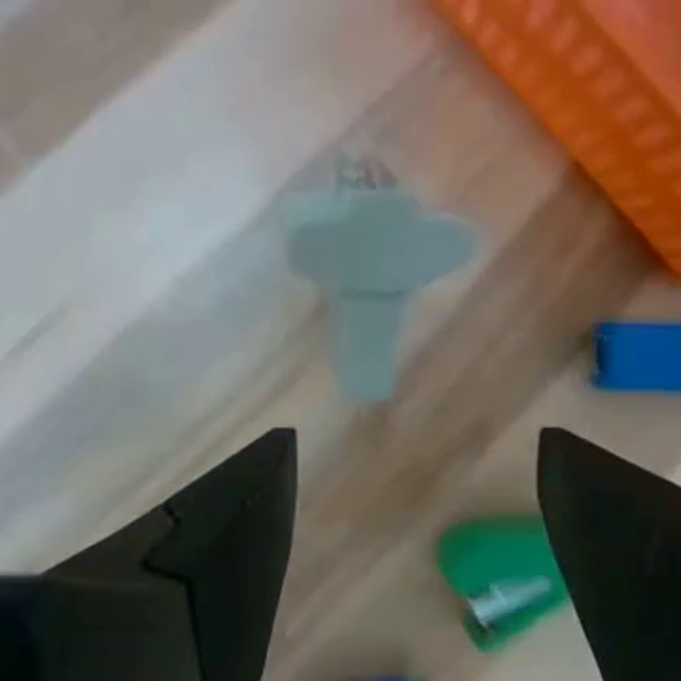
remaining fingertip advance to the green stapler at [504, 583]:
25mm
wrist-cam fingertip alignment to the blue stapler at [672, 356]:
67mm to the right, 1mm up
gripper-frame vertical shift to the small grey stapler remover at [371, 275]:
26mm up
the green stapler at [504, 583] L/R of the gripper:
right
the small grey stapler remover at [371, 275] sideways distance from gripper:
9mm to the left
